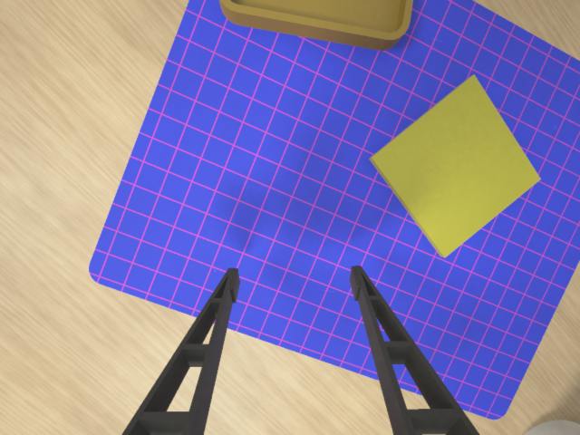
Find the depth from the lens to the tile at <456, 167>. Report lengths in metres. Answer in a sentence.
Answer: The picture puts the tile at <456, 167> at a depth of 0.183 meters.
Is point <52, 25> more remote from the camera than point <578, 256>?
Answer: No
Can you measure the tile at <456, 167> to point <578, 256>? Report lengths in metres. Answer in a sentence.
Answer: As the crow flies, the tile at <456, 167> to point <578, 256> is 0.132 meters.
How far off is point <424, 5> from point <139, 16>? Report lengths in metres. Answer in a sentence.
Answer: Going straight from point <139, 16> to point <424, 5> covers 0.190 meters.
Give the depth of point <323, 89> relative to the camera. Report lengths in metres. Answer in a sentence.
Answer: In camera coordinates, point <323, 89> has a depth of 0.175 meters.
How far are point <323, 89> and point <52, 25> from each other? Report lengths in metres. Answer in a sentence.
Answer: In the real scene, point <323, 89> and point <52, 25> are separated by 0.174 meters, point to point.
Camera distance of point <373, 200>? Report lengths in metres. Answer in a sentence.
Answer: The camera sees point <373, 200> at a depth of 0.185 meters.
